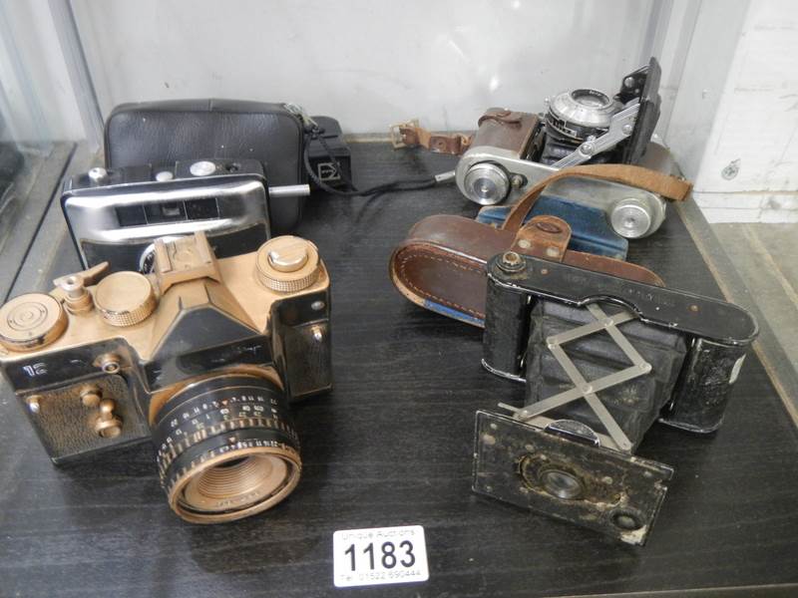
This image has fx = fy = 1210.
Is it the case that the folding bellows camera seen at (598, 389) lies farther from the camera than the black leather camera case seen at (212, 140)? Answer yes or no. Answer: No.
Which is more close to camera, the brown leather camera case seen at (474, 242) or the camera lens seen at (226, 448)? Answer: The camera lens.
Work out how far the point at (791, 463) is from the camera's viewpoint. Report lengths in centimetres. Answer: 56.2 centimetres.
